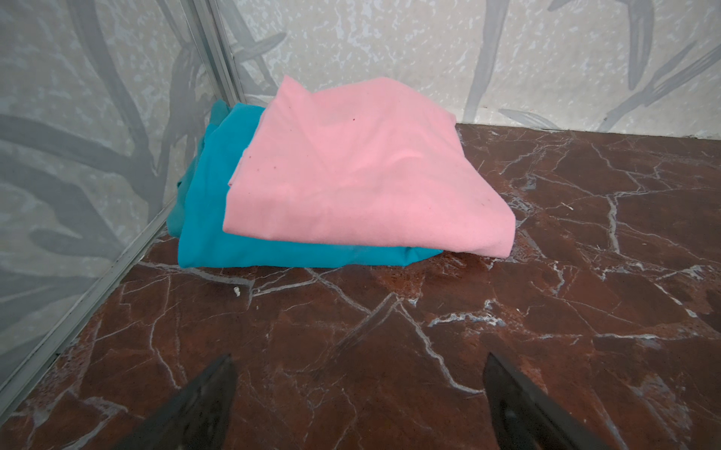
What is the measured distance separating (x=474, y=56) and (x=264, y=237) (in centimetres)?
37.1

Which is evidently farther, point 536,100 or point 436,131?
point 536,100

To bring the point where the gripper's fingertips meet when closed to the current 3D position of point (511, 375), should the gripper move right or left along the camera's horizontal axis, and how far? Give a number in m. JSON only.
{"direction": "right", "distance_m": 0.048}

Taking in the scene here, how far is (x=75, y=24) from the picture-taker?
0.229m

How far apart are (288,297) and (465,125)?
0.334 metres

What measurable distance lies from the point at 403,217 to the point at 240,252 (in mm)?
123

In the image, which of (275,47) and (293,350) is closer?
(293,350)

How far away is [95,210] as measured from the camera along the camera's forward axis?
0.846 ft

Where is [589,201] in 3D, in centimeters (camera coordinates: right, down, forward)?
(24.1, -2.2, 26.5)

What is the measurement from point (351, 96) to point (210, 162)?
0.513 feet

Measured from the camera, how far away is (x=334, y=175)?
0.213 meters

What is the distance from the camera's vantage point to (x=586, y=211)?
25.5 cm

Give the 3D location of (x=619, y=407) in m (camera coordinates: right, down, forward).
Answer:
(0.155, 0.102, 0.150)

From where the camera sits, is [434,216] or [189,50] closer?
[434,216]

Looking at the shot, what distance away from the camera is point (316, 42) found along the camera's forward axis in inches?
14.53

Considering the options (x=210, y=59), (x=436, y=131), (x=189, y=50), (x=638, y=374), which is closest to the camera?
(x=638, y=374)

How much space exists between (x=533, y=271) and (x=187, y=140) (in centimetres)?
44.9

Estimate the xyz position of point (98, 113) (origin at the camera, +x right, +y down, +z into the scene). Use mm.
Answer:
(-262, -104, 253)

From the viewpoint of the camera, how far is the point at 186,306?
192 mm

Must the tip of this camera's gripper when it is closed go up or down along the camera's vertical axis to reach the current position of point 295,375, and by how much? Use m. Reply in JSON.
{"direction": "down", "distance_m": 0.040}

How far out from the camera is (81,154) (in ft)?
0.796

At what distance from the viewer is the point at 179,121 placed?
34.8 centimetres

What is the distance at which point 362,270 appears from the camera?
21.2cm

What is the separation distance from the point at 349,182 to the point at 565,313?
18.7 cm

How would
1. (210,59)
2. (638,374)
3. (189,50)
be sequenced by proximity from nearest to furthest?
(638,374)
(189,50)
(210,59)

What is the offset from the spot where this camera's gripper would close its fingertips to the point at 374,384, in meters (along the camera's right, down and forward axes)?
(0.011, 0.043, 0.064)

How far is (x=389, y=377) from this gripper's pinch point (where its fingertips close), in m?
0.080
